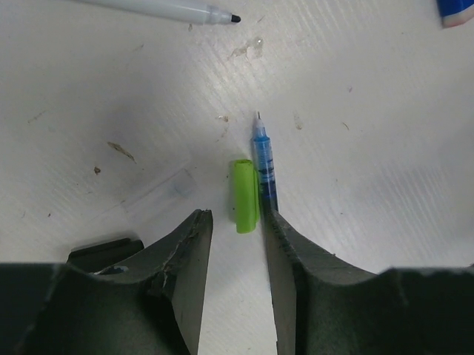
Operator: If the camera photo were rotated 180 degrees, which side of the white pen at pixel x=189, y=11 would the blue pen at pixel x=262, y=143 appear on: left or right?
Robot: left
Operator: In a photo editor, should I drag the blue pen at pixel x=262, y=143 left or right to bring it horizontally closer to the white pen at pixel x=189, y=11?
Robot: left
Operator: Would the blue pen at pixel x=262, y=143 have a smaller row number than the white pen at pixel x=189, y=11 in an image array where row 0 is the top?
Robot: no
